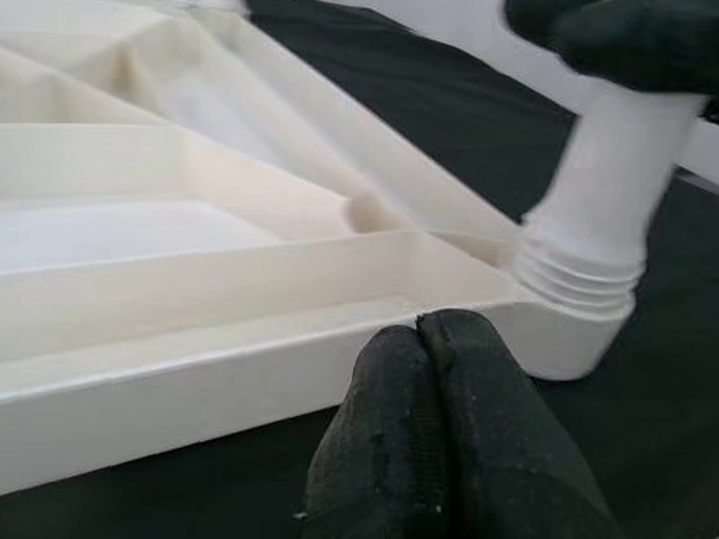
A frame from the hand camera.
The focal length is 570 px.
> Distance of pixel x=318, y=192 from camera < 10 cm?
nope
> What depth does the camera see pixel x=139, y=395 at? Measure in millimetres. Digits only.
157
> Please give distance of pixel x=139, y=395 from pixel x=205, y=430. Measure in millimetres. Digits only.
24
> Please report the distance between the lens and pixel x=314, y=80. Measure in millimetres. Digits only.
407
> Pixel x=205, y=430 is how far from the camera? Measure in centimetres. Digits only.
17.1
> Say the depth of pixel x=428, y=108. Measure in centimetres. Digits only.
52.8
